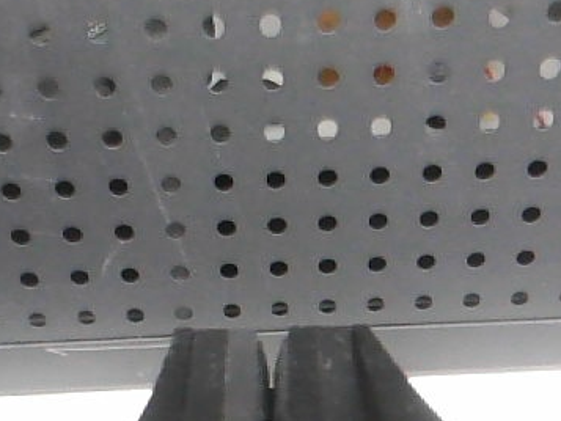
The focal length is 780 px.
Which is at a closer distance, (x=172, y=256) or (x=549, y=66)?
(x=549, y=66)

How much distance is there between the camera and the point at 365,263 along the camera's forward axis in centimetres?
24.8

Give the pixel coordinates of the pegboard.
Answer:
(272, 140)

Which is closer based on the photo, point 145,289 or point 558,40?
point 558,40

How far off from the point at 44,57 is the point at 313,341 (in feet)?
0.475

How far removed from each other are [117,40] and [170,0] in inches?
0.75

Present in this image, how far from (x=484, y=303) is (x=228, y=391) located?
0.584 ft

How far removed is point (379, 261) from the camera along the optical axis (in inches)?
9.94

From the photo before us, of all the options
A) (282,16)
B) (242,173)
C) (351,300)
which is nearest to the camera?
(282,16)

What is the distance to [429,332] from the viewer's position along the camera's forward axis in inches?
10.27

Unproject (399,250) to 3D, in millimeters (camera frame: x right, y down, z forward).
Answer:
(38, 13, 247)

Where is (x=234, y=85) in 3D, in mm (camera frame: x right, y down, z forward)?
(-13, -36, 221)

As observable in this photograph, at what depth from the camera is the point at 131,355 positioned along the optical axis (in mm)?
261

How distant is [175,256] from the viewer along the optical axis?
9.68 inches

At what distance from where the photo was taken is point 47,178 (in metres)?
0.233

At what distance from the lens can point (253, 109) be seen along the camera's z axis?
0.224 metres

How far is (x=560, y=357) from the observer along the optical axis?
0.266 metres

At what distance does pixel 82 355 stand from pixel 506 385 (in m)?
0.142
